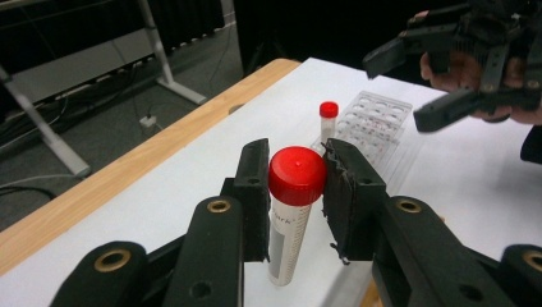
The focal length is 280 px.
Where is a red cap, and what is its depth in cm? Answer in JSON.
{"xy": [298, 172], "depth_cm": 8.7}
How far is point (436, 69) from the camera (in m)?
0.263
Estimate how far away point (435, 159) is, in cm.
41.5
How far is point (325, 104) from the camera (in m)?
0.315
